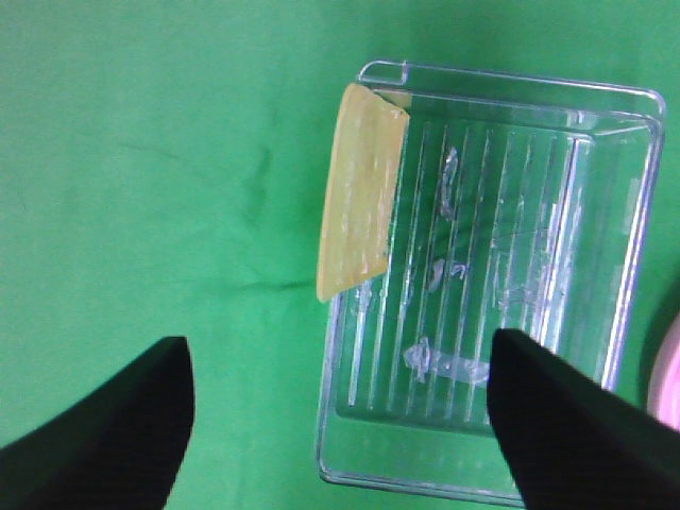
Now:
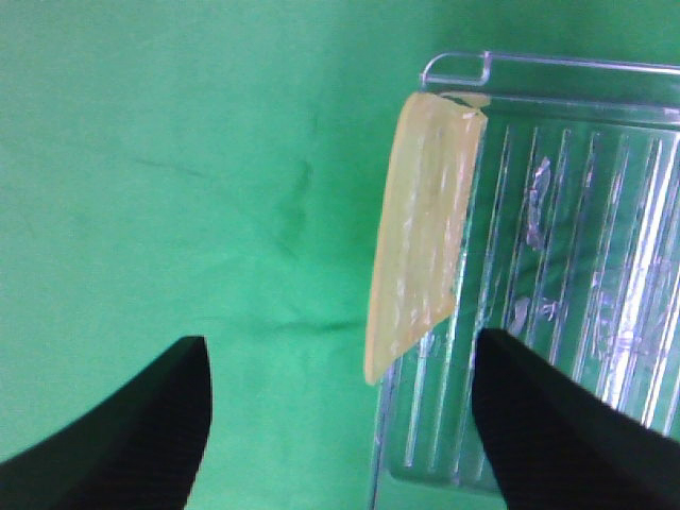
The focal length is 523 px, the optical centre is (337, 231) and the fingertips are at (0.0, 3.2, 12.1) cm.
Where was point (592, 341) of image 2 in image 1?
[493, 294]
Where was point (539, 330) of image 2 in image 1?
[452, 286]
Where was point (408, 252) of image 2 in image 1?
[349, 210]
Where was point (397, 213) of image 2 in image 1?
[341, 175]
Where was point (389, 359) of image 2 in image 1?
[335, 291]
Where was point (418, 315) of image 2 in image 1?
[358, 264]
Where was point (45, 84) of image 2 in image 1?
[42, 79]
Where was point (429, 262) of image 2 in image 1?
[366, 224]
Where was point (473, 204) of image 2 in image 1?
[400, 184]
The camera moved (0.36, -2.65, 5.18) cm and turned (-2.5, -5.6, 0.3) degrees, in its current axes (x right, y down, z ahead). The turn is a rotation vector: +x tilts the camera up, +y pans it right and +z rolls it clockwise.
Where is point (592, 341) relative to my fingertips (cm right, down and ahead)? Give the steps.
Match in image 1: (493, 294)
Lens distortion: small
Without the rotation = (493, 294) rotated by (2.5, 5.6, -0.3) degrees = (550, 272)
Disparity in y = 272 − 341 = -69 px
Pixels from centre = 272 − 231 = 41 px
Depth = (focal length × move down − pixels from centre × move ahead) / disparity = (523 × (-2.65) − 41 × 5.18) / (-69) = (-1385.95 − 212.38) / (-69) = -1598.33 / (-69) = 23.2 cm
Right of the camera = (x − centre x) × depth / focal length = (592 − 337) × 23.2 / 523 = 11.3 cm
Down from the camera = (y − centre y) × depth / focal length = (341 − 231) × 23.2 / 523 = 4.9 cm
From the fingertips = (right, down, depth) − fingertips = (11.3, 4.9, 23.2) − (0.0, 3.2, 12.1) = (11.3, 1.7, 11.1) cm
Between the fingers? no
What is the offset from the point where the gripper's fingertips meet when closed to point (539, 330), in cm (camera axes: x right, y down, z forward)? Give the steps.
Match in image 1: (452, 286)
Lens distortion: small
Without the rotation = (452, 286) rotated by (2.5, 5.6, -0.3) degrees = (507, 263)
Disparity in y = 263 − 330 = -67 px
Pixels from centre = 263 − 231 = 32 px
Depth = (focal length × move down − pixels from centre × move ahead) / disparity = (523 × (-2.65) − 32 × 5.18) / (-67) = (-1385.95 − 165.76) / (-67) = -1551.71 / (-67) = 23.2 cm
Right of the camera = (x − centre x) × depth / focal length = (539 − 337) × 23.2 / 523 = 9.0 cm
Down from the camera = (y − centre y) × depth / focal length = (330 − 231) × 23.2 / 523 = 4.4 cm
From the fingertips = (right, down, depth) − fingertips = (9.0, 4.4, 23.2) − (0.0, 3.2, 12.1) = (9.0, 1.2, 11.1) cm
Between the fingers? no
